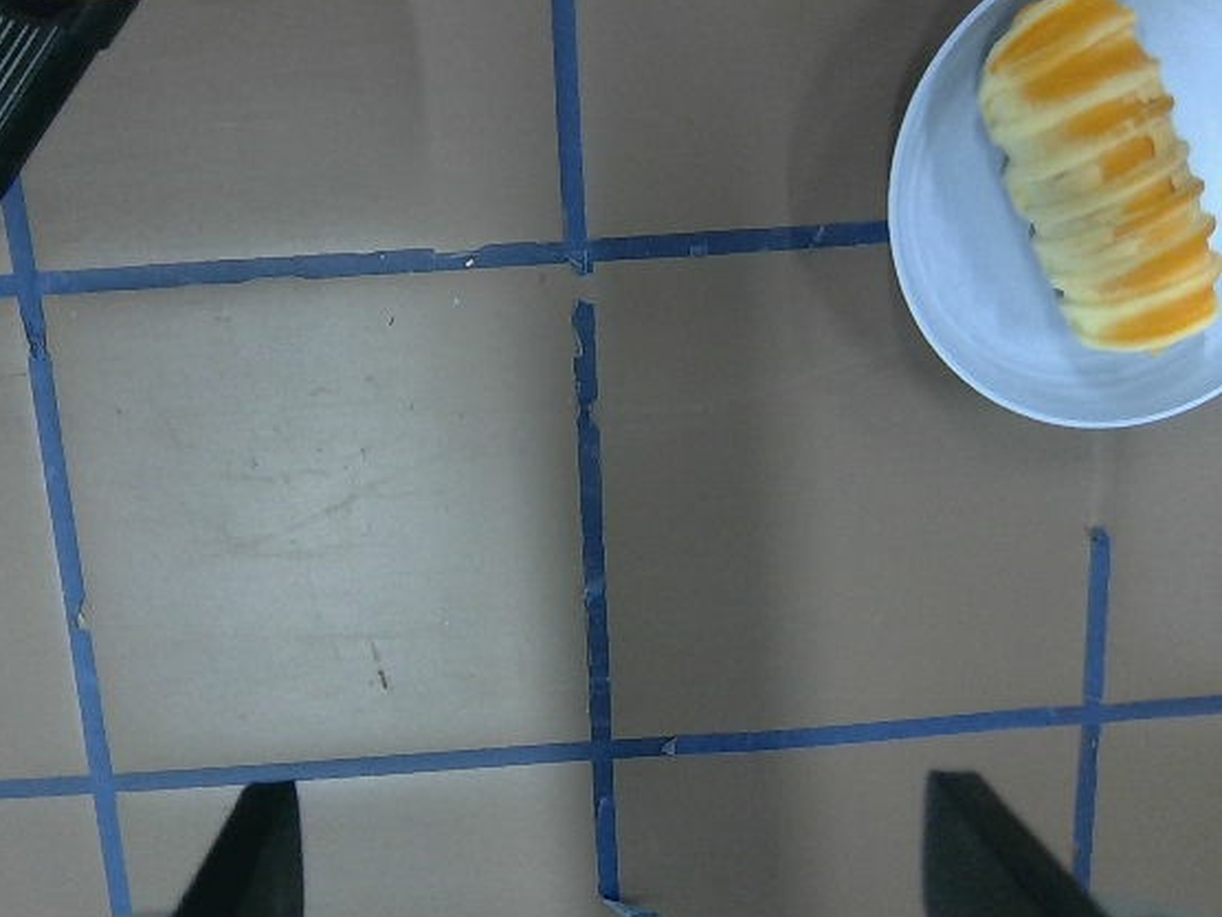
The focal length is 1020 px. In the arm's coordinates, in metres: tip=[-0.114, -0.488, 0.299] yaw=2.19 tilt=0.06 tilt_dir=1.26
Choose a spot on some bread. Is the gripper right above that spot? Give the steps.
Bread: at (1102, 168)
Going straight down, the gripper lands at: (532, 452)
Gap right in the picture ≈ 0.225 m
Gap up in the picture ≈ 0.118 m
Picture right, in the arm's axes = (cos(yaw), sin(yaw)) = (cos(2.19), sin(2.19)) = (-0.580, 0.814)
Picture up, in the arm's axes = (-sin(yaw), cos(yaw)) = (-0.814, -0.580)
Move = gap right × picture right + gap up × picture up = 0.225 × (-0.580, 0.814) + 0.118 × (-0.814, -0.580) = (-0.227, 0.115) m
Goal = tip + move = (-0.114, -0.488) + (-0.227, 0.115) = (-0.341, -0.373) m
Length of the move = √((-0.227)² + 0.115²) = 0.254 m
Lined up (within 0.02 m)? 0.254 ≥ 0.02, so no
